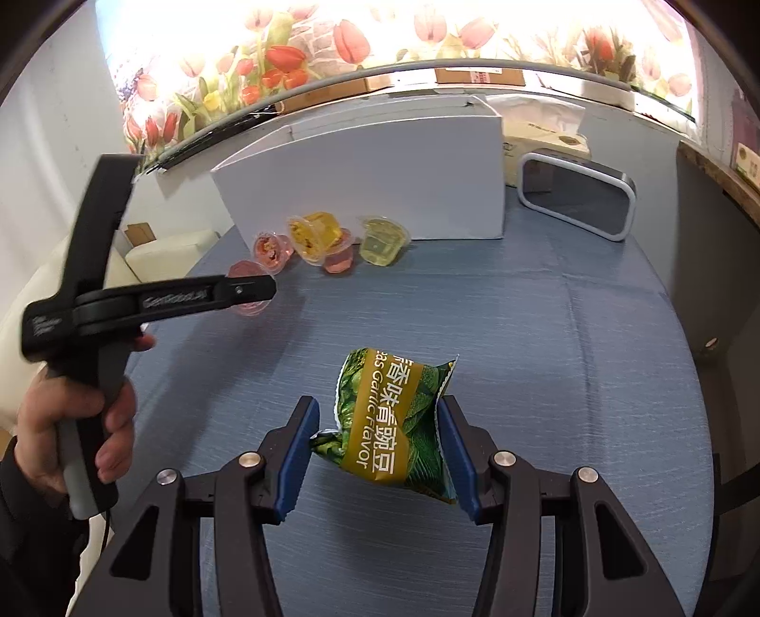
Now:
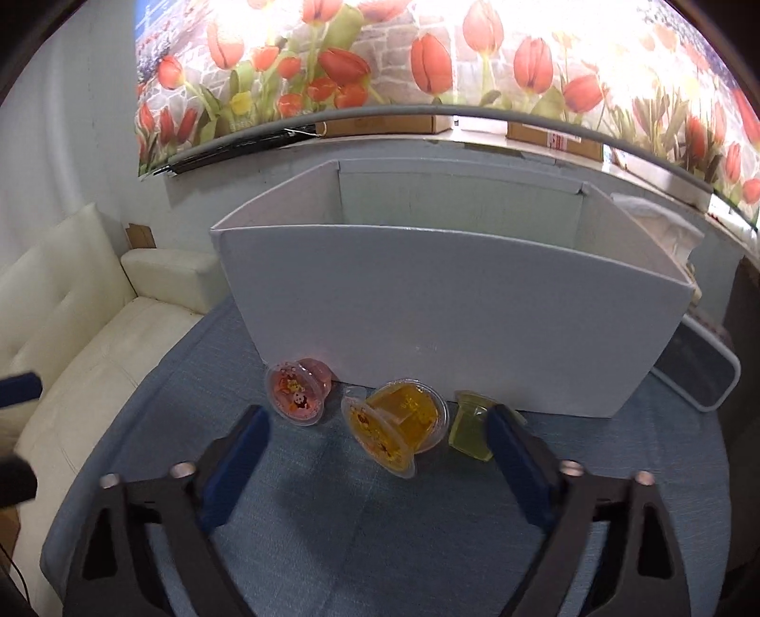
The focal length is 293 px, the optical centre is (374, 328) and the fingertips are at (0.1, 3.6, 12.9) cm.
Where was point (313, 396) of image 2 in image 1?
[280, 248]
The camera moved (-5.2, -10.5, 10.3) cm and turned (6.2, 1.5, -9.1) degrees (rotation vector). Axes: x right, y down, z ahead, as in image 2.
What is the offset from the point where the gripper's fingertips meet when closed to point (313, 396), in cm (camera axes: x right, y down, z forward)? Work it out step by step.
Same point in image 1: (280, 248)
Lens distortion: too large to triangulate
Depth by eye ≈ 17.0 cm
Right of the camera ≈ -3.7 cm
Down from the camera ≈ 4.1 cm
Offset = (right, down, depth) − fingertips = (-3.7, 4.1, 17.0) − (0.1, 3.6, 12.9) = (-3.8, 0.5, 4.1) cm
Is that point where the fingertips would close? no
